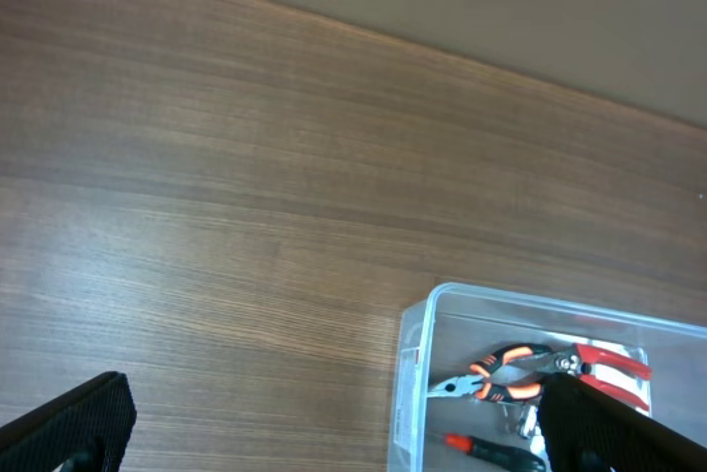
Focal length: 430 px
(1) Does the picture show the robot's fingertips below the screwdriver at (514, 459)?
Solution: no
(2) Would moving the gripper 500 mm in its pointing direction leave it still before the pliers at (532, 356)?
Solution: no
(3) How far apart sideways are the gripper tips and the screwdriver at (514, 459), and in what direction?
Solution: right 164 mm
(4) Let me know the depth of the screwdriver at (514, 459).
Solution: approx. 403 mm
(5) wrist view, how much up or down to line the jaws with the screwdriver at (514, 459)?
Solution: down 290 mm
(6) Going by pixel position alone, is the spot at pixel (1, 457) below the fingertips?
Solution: yes
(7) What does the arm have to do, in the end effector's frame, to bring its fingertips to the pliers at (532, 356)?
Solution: right 191 mm, down 222 mm, forward 265 mm
